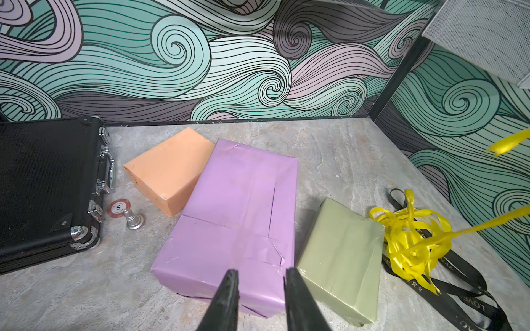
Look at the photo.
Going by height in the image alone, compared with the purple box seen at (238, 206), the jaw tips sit lower.
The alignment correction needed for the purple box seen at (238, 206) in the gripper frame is 35 mm to the left and 85 mm down.
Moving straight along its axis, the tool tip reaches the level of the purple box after 164 mm.
